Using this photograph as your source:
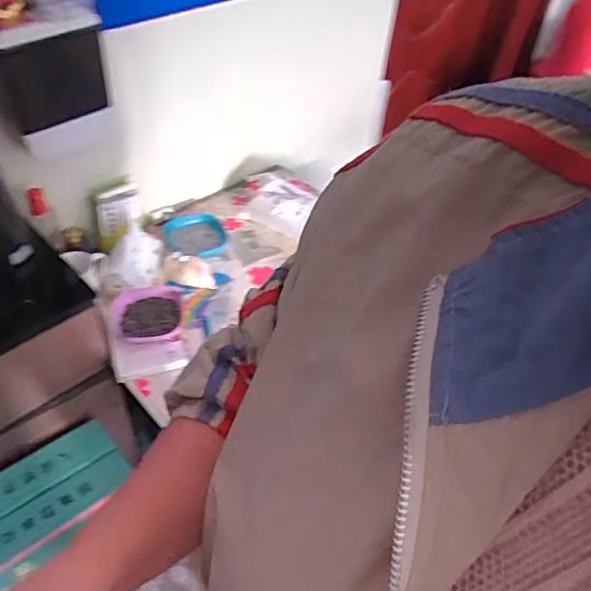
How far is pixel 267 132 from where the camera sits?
1583 mm

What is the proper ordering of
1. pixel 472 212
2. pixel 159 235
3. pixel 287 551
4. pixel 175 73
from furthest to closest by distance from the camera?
pixel 159 235, pixel 175 73, pixel 287 551, pixel 472 212

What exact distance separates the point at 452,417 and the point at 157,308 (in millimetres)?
1011

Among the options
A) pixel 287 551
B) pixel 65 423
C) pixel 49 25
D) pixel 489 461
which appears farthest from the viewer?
pixel 65 423

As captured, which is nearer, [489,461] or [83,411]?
[489,461]

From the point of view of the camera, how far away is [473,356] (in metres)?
0.200

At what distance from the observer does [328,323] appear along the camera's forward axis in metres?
0.264

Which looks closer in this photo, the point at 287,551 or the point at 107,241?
the point at 287,551

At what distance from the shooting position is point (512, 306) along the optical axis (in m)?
0.198

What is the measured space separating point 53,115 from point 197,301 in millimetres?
451

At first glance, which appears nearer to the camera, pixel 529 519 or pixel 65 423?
pixel 529 519

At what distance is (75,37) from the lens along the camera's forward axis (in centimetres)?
91.6

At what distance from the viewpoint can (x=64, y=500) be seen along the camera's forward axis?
0.989 m

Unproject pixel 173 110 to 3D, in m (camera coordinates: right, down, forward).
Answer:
(-0.265, -0.402, 1.251)

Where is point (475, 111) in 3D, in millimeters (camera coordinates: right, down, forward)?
(77, -78, 245)

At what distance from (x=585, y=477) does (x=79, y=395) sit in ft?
3.287

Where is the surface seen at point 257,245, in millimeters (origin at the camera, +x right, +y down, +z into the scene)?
(-90, -118, 1364)

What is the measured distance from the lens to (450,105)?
0.829 feet

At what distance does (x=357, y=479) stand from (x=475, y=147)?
0.469ft

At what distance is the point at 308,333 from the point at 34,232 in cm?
90.0

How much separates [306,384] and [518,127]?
14.1 cm

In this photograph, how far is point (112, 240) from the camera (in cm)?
129.1

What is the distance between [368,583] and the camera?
0.732ft
